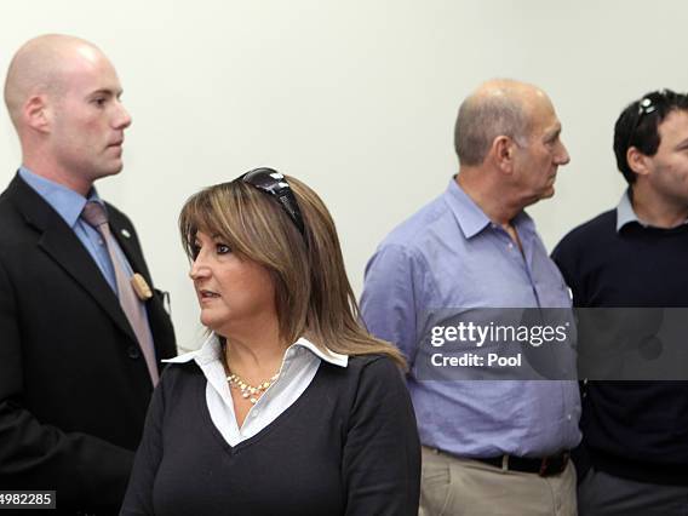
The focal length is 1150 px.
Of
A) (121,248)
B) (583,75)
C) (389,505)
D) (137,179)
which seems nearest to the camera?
(389,505)

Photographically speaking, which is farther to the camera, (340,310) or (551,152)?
(551,152)

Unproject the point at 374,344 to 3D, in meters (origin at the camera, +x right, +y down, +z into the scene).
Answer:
(0.06, 0.16, 2.13)

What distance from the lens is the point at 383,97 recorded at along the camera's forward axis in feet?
12.7

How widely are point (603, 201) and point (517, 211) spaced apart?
104 centimetres

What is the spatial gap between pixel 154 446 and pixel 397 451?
0.46 m

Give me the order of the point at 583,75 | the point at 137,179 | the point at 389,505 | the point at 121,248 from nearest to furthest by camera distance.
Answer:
1. the point at 389,505
2. the point at 121,248
3. the point at 137,179
4. the point at 583,75

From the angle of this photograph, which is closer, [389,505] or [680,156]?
[389,505]

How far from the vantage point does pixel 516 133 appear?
3.29m

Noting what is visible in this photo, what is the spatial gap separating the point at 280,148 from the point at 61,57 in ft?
3.25

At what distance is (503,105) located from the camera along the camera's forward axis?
10.9 ft

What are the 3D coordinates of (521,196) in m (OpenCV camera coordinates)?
(0.51, -0.18, 3.28)

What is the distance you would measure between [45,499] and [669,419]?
5.90 feet

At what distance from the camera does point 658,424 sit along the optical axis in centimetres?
334

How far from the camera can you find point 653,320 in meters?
3.41

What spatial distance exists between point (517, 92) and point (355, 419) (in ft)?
5.29

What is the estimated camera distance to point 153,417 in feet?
7.04

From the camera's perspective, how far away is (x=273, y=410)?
2.05 meters

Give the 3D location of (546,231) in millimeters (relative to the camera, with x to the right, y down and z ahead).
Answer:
(747, -96, 4227)

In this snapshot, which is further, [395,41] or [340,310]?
[395,41]

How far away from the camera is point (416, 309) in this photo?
307 cm

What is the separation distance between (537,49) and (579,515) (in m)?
1.68

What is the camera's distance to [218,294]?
6.91 ft
